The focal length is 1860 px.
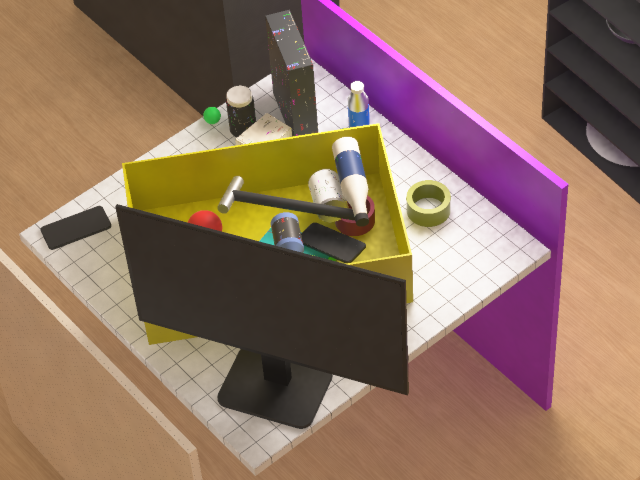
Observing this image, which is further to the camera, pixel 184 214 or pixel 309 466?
pixel 309 466

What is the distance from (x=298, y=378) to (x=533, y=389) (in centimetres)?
91.5

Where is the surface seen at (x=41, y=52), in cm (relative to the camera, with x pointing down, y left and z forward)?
(-57.3, 85.2, 569.4)

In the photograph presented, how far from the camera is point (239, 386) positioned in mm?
4052

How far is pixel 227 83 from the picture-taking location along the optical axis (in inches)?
205.08

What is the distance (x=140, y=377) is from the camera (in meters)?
4.897

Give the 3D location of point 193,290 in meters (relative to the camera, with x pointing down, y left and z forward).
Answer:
(0.105, 0.263, 3.878)

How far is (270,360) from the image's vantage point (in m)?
3.992

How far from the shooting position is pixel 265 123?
4.476 metres

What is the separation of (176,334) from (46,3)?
2.019 meters

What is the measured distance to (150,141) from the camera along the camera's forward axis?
5.434m

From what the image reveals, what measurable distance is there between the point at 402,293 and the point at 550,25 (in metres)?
1.724

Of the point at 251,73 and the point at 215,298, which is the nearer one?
the point at 215,298

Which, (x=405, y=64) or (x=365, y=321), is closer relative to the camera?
(x=365, y=321)

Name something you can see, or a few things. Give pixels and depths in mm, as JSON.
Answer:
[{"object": "hammer", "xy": [278, 202], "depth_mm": 4231}, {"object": "phone", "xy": [332, 243], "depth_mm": 4203}]

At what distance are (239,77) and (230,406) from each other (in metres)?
1.417

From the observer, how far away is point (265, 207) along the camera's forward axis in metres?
4.384

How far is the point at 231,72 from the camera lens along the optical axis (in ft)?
16.884
